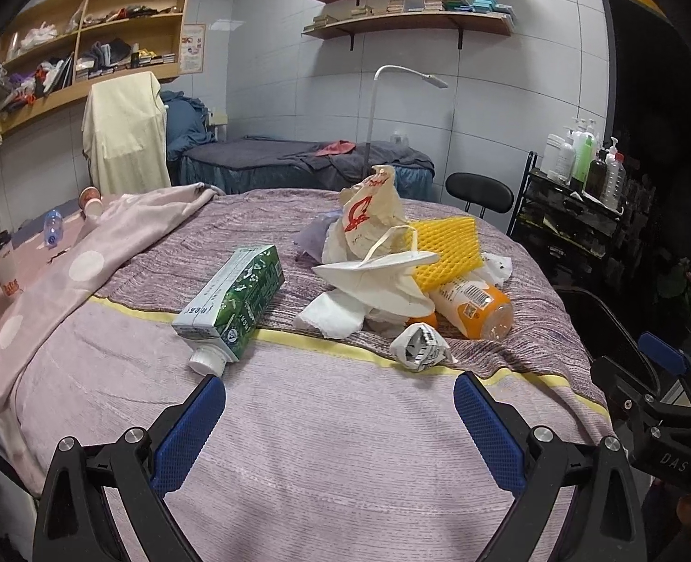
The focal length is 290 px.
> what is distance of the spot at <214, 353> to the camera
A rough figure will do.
19 centimetres or so.
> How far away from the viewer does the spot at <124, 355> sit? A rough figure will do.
Somewhere near 21 centimetres.
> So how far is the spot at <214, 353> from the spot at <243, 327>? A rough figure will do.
Estimated: 3 centimetres.
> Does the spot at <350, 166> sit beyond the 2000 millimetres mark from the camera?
No.
